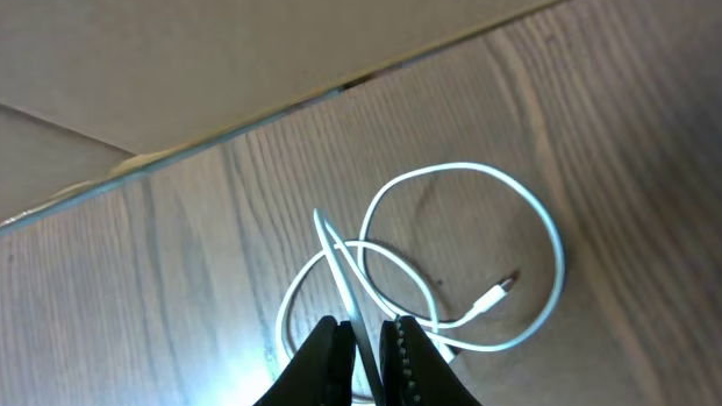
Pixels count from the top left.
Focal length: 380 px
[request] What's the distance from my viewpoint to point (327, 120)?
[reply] 0.260 m
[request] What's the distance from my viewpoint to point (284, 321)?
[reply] 0.239 m
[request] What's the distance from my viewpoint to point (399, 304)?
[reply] 0.224 m
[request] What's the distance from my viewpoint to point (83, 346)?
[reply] 0.271 m
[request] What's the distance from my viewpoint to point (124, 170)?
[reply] 0.288 m
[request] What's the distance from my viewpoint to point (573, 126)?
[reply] 0.221 m
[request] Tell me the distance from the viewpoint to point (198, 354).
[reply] 0.249 m
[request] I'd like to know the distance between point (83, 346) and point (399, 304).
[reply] 0.230 m
